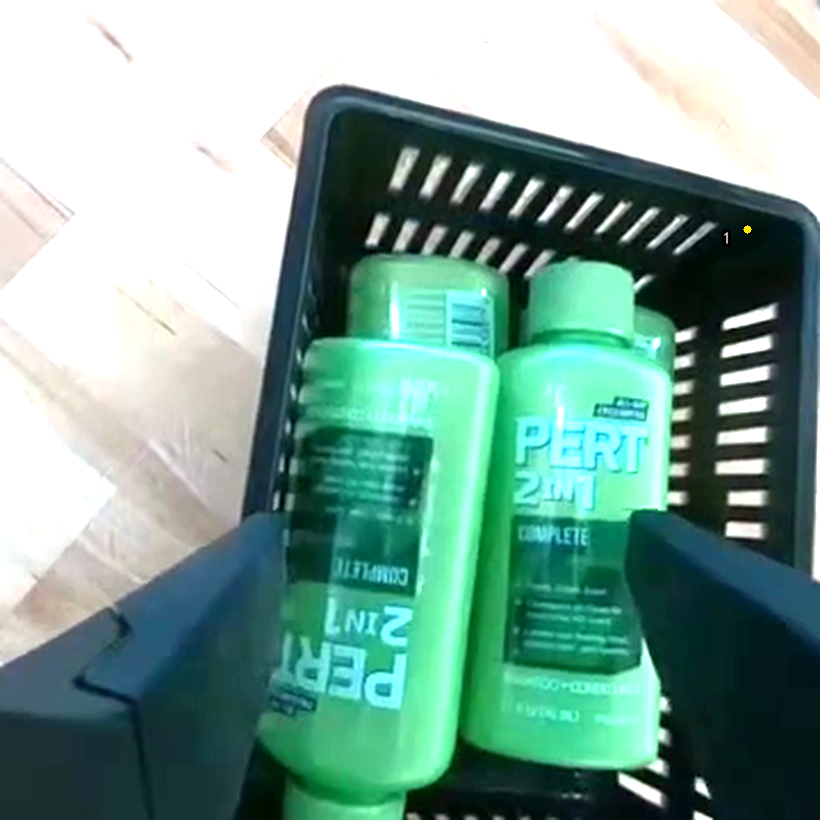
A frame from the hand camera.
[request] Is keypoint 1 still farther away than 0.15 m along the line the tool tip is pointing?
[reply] no
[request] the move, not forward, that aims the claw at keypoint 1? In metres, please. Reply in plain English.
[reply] The end effector points straight at keypoint 1 after shifting 0.065 m to the right and 0.036 m up.
